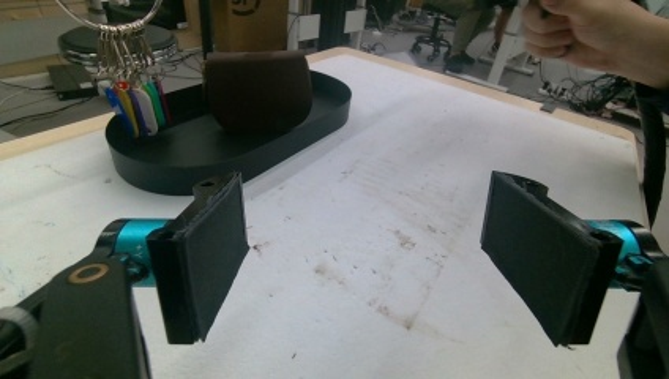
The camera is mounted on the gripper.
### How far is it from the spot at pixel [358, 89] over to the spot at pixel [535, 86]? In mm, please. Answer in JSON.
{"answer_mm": 2792}

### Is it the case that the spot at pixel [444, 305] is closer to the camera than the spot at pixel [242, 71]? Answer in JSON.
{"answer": true}

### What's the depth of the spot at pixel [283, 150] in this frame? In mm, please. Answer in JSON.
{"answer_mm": 343}

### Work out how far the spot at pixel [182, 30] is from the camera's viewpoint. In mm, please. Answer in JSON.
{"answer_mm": 2551}

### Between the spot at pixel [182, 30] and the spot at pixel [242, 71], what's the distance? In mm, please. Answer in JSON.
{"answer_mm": 2673}

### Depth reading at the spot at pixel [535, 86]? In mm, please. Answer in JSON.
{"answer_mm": 2742}

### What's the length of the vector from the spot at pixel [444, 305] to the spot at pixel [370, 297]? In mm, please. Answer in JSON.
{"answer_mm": 51}

